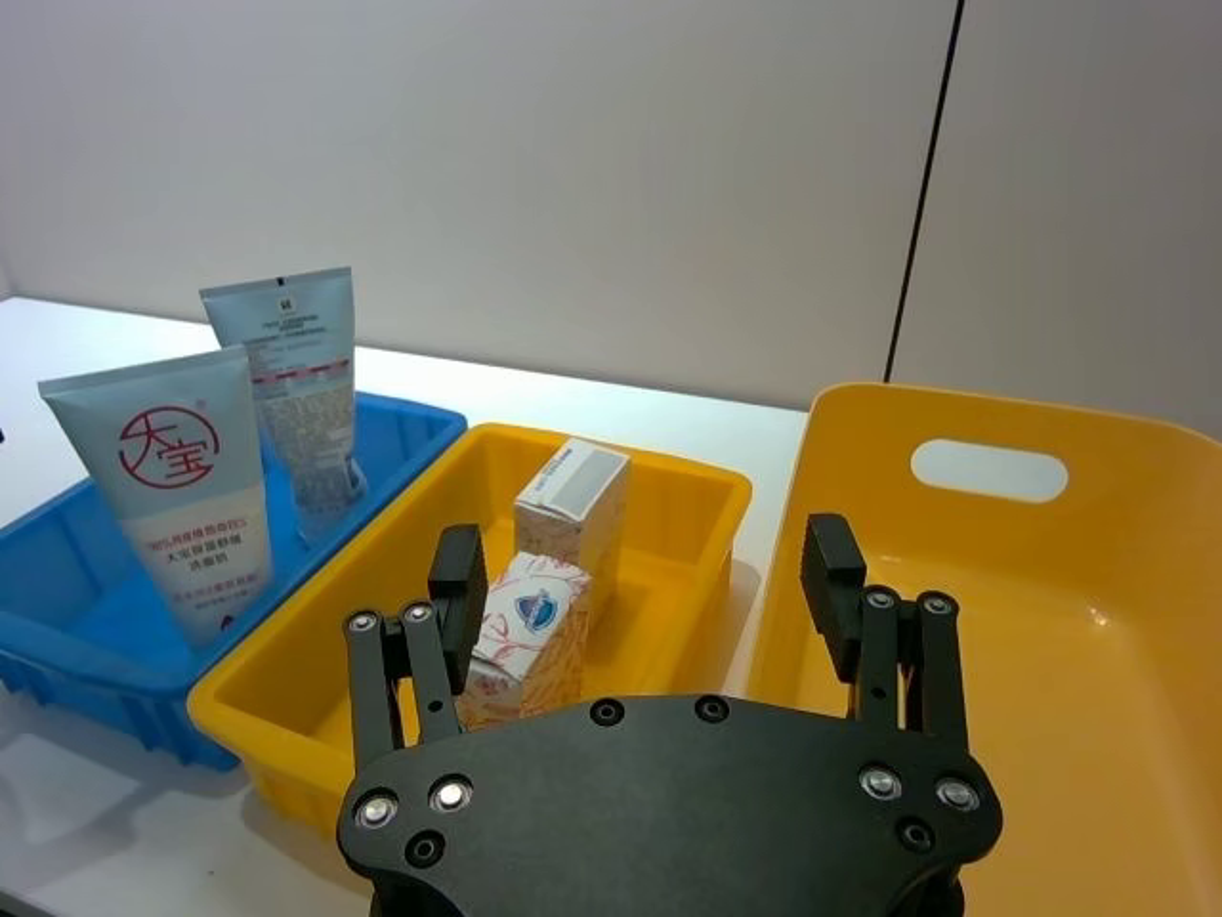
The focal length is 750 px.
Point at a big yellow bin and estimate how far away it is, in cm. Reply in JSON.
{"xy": [1070, 633], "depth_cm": 41.3}
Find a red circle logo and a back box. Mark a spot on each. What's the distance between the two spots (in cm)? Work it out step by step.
Red circle logo: pixel (168, 447), depth: about 30.8 cm
Back box: pixel (569, 501), depth: about 32.8 cm
Difference across the image: about 16.6 cm
Depth difference = 32.8 - 30.8 = 2.0 cm
Total distance = sqrt(difference across the image^2 + depth difference^2) = sqrt(16.6^2 + 2.0^2) = 16.7 cm
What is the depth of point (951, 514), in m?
0.442
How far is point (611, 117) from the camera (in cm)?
54.2
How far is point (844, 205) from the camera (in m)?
0.527
